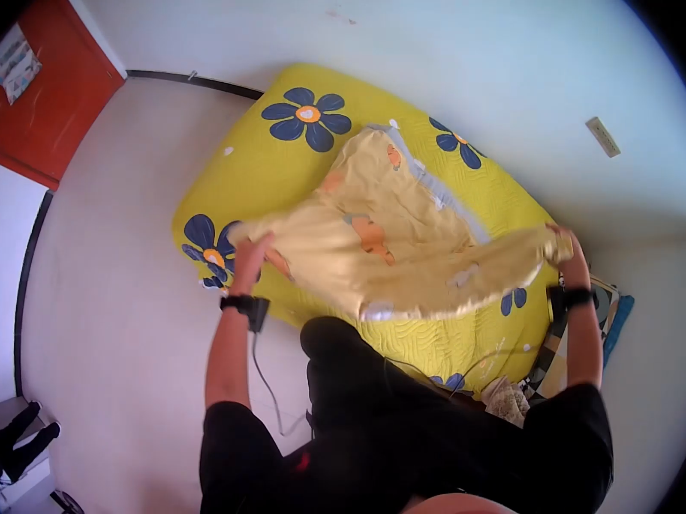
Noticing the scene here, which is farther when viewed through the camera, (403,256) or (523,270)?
(403,256)

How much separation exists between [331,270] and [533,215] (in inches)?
38.43

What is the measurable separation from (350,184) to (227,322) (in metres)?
0.496

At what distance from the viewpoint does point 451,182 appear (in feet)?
2.987

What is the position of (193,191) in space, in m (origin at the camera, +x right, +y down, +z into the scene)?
(-0.475, -0.221, 0.734)

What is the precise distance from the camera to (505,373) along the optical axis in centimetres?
91.0

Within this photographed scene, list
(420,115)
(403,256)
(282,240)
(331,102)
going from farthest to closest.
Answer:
(420,115)
(331,102)
(403,256)
(282,240)

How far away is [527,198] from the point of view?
0.936 metres

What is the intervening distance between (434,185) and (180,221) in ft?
2.840

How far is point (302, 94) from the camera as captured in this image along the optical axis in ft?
2.745

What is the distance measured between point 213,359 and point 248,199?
0.508m

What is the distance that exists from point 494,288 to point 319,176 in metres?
0.597

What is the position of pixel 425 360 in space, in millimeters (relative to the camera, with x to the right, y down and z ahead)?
(293, 356, 843)

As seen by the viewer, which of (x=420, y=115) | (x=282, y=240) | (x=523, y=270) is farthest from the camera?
(x=420, y=115)

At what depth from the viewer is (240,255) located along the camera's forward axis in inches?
18.80

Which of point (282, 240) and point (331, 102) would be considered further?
point (331, 102)

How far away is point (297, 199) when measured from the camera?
0.763 meters

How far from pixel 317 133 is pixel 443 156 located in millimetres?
474

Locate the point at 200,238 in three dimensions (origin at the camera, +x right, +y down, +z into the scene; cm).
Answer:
(-41.5, -6.0, 69.4)

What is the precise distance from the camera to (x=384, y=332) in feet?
2.667

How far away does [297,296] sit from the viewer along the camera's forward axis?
74.8 cm

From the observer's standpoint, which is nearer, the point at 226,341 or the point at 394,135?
the point at 226,341

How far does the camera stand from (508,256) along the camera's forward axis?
482 millimetres
